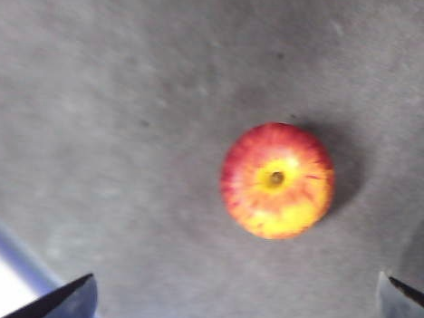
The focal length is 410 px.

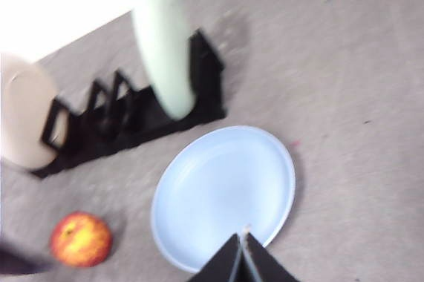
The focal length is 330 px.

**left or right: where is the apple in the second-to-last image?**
right

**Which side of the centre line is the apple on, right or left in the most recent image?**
left

